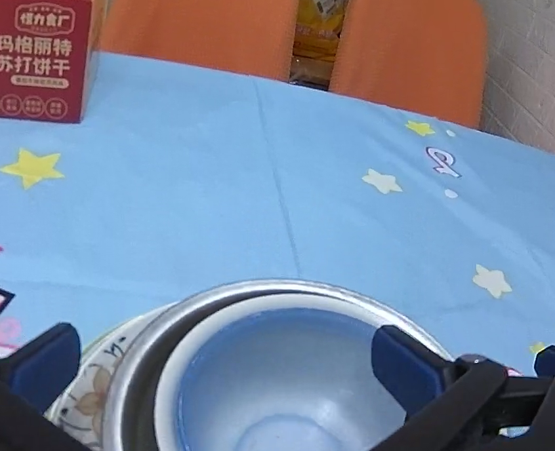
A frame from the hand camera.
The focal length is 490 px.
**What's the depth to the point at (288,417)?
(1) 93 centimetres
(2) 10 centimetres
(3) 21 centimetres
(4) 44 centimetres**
(3)

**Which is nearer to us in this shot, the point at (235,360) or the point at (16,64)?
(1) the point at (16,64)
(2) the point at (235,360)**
(2)

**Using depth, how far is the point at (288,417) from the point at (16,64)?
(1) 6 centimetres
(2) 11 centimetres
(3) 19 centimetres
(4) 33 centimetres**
(4)

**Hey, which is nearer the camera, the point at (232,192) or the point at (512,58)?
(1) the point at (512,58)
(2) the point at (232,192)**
(2)

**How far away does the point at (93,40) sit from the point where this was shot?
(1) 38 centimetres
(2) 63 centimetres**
(1)

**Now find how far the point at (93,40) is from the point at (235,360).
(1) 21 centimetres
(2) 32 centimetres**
(2)

